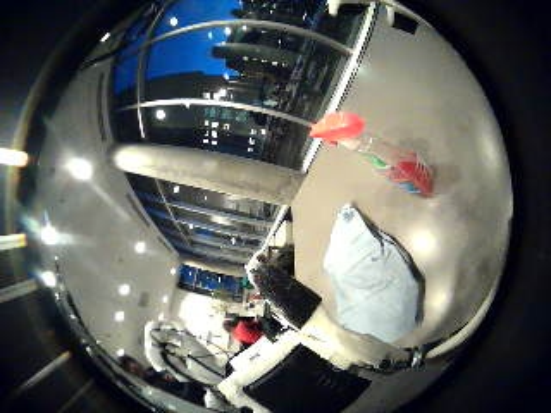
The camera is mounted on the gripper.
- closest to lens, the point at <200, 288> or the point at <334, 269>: The point at <334, 269>
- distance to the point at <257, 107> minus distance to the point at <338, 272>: 120.2 centimetres
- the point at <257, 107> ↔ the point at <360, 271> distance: 203.2 centimetres
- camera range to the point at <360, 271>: 29.0 centimetres
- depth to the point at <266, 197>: 195.8 centimetres
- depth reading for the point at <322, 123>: 15.3 centimetres
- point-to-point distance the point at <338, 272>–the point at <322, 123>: 40.3 centimetres
